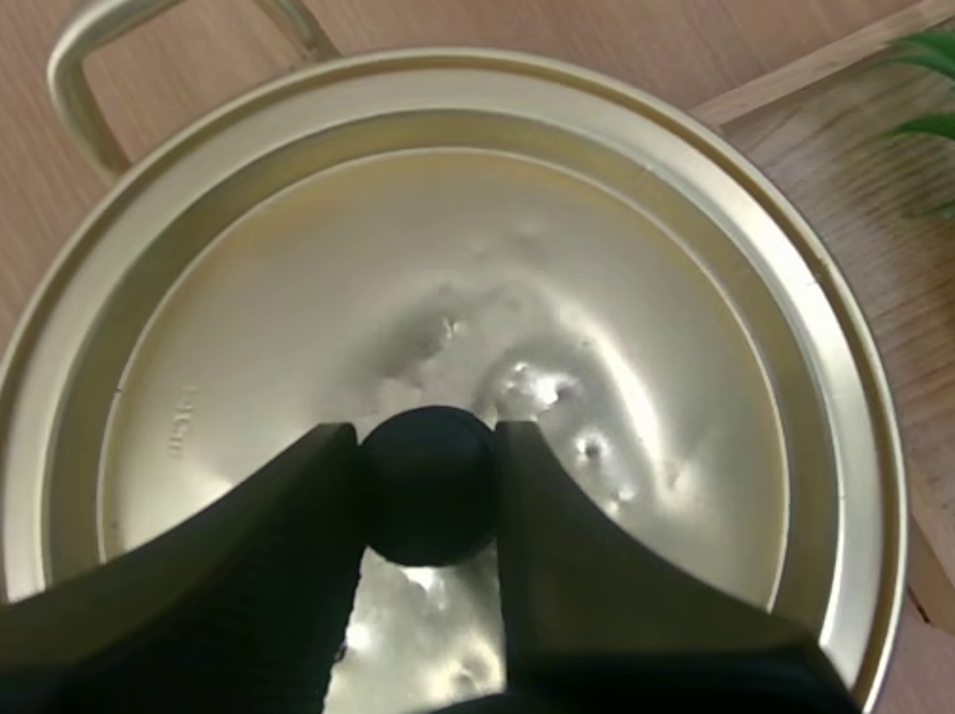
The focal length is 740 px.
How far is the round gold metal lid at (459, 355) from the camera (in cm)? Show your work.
Real size ≈ 16.4 cm
Edge pixels: (31, 307), (887, 403)
Apparent size = sqrt((887 - 31)^2 + (403 - 307)^2) = 861 px
Depth = focal length * real size / apparent size = 740 * 16.4 / 861 = 14.1 cm
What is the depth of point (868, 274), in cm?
21.9
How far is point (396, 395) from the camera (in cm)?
14.1
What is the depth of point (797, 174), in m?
0.224
